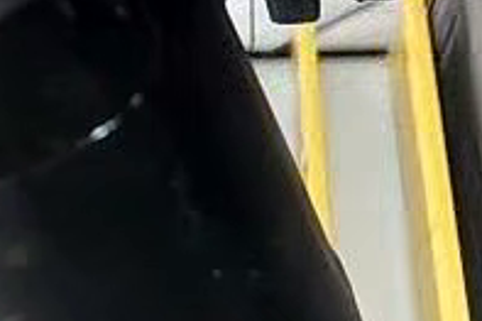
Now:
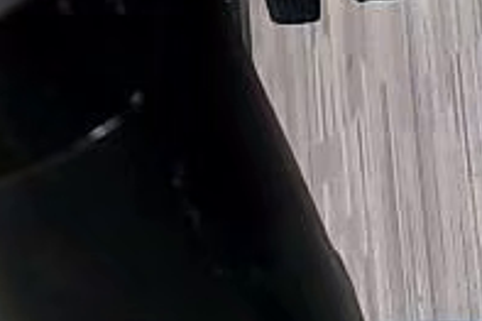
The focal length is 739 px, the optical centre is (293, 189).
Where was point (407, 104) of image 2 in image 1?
out of view
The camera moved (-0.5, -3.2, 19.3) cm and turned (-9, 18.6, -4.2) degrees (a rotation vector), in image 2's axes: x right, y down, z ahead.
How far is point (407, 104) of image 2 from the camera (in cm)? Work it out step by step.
In image 1: out of view, so can't triangulate
Depth ≈ 129.4 cm
